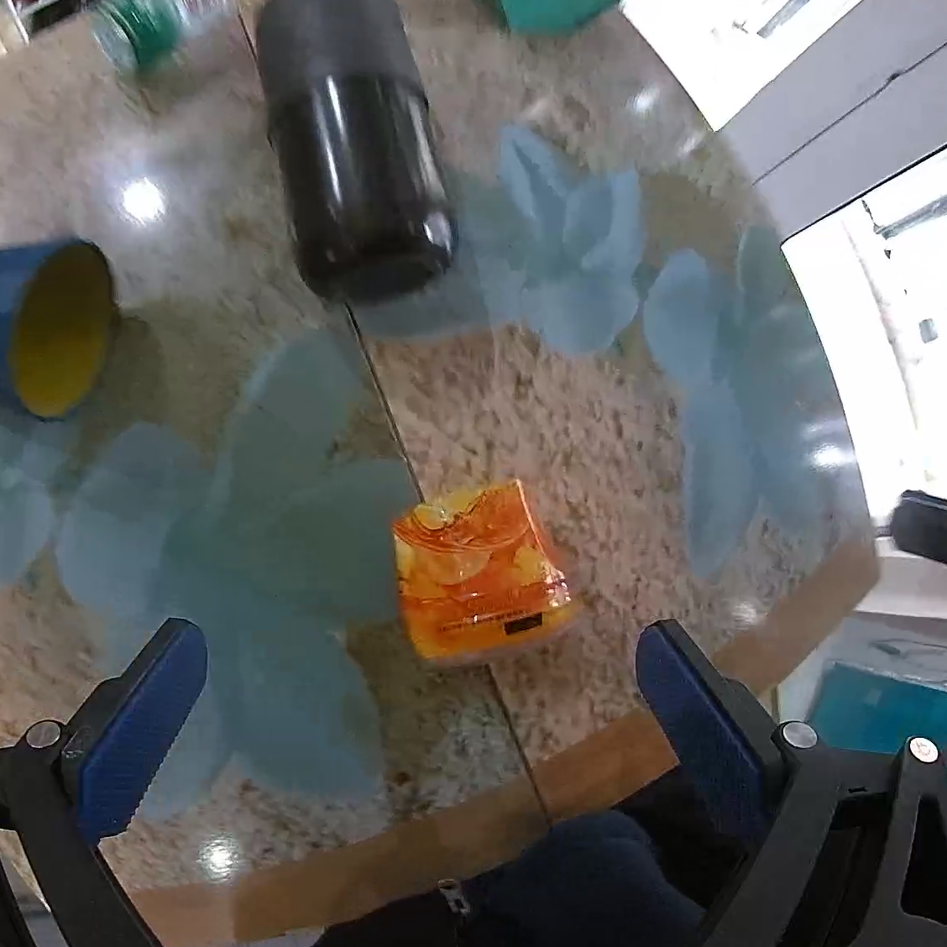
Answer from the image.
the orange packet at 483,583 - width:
55 millimetres
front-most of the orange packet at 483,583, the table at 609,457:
The orange packet
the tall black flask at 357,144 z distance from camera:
162 millimetres
